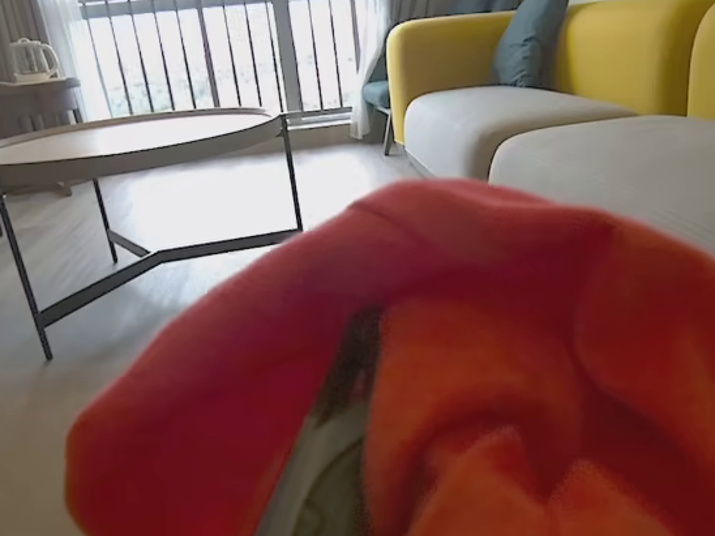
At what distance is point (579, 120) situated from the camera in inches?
67.35

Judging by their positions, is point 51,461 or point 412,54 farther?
point 412,54

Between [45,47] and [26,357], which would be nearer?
[26,357]

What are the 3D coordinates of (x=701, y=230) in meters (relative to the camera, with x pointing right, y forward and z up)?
(0.457, 0.829, 0.050)

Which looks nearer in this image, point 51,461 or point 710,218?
point 710,218

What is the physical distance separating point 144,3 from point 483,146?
2.471 metres

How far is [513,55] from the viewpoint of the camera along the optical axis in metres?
2.442

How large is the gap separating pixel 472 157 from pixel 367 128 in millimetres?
1805

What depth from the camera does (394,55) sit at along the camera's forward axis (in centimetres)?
276.9

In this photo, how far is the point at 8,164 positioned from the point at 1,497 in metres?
0.650

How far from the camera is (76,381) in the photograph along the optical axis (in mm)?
1421

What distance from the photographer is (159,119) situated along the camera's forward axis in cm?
181.9

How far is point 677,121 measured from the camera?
1416mm

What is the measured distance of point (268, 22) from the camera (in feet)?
11.584

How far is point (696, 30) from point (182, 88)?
275.6cm

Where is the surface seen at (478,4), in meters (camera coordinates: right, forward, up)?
(0.606, 3.101, 1.315)

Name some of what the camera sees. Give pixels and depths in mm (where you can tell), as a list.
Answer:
- cloth [604, 481]
- round coffee table [120, 144]: 1445 mm

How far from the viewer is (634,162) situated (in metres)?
1.151
